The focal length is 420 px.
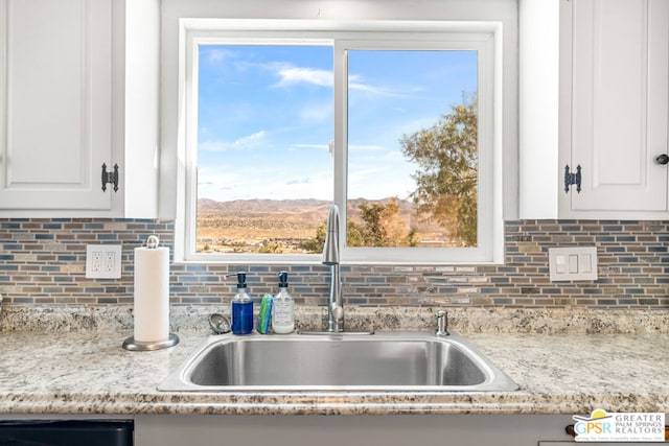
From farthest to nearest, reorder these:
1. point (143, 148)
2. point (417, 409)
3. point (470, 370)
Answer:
point (143, 148)
point (470, 370)
point (417, 409)

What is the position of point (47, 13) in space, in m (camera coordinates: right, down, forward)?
(-0.89, -0.65, 1.31)

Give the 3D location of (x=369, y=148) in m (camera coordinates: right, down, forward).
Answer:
(0.14, -0.30, 1.72)

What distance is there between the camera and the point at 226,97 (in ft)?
5.71

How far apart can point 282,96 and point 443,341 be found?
1128 millimetres

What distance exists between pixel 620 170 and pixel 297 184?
1.13 meters

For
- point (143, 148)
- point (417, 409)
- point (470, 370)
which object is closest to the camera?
point (417, 409)

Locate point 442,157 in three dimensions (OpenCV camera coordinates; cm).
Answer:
(44, -27, 172)

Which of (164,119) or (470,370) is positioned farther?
(164,119)

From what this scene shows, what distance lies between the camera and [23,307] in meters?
1.56

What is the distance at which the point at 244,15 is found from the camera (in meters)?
1.61

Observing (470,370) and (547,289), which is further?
(547,289)

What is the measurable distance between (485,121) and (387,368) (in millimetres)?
1036

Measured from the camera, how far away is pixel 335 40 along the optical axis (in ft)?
5.60

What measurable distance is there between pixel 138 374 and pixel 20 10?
1166mm

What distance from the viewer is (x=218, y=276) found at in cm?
160

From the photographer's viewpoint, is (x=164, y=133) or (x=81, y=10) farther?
(x=164, y=133)

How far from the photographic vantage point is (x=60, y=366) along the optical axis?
1133 mm

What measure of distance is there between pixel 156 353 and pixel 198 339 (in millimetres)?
180

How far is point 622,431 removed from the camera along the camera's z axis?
94 centimetres

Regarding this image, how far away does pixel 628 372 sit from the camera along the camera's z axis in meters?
1.10

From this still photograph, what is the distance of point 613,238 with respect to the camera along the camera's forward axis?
1.60m

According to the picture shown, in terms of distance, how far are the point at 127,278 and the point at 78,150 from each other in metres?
0.52
